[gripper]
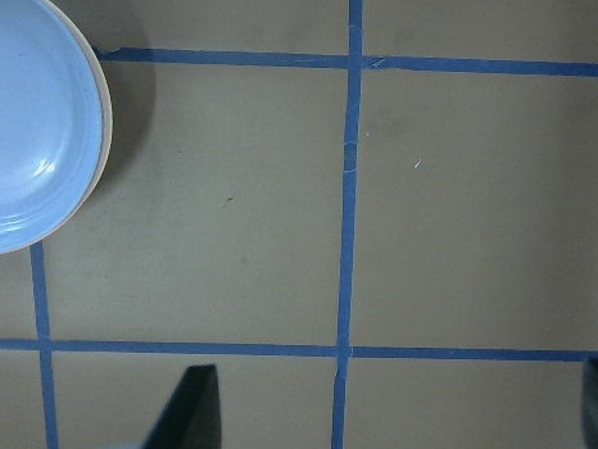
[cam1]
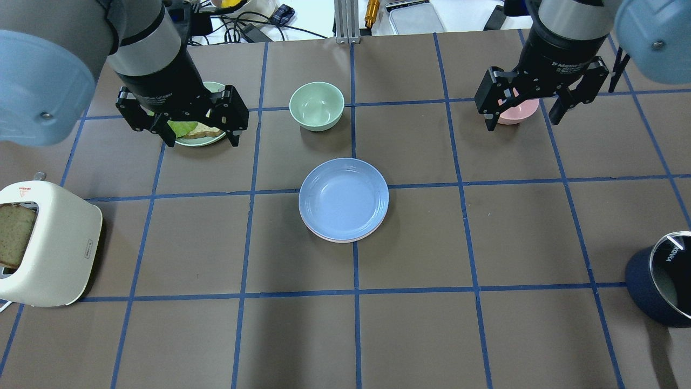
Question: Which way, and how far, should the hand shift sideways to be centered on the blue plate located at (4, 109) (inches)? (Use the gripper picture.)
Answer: 10.8 inches left or so.

